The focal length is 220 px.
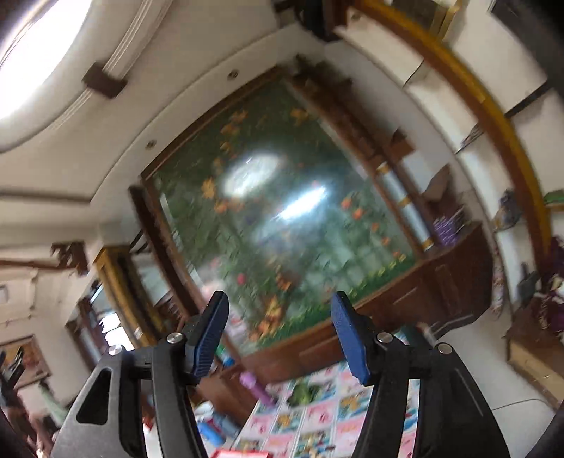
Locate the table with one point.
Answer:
[317, 426]

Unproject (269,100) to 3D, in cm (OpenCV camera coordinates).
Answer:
(-8.9, -126.0, 169.6)

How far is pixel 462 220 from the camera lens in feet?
4.024

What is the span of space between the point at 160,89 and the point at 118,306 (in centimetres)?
241.8

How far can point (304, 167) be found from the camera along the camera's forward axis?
1.655 metres

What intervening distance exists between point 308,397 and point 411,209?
1542 millimetres

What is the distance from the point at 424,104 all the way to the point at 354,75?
0.950m

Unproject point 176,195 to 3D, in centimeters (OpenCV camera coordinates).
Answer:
(-100.3, -41.3, 191.9)

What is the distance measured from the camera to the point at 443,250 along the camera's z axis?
1287 millimetres

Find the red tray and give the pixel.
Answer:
(243, 453)

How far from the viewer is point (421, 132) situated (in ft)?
4.439

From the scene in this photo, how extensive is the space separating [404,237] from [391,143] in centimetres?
84.0

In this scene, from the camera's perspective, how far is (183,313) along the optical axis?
6.004ft

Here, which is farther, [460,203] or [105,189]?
[105,189]

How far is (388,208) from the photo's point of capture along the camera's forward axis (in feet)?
5.048

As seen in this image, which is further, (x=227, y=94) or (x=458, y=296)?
(x=227, y=94)

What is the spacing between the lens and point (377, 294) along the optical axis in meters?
1.461

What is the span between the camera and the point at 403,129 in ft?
5.041

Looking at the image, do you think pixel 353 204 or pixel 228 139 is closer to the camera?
pixel 353 204
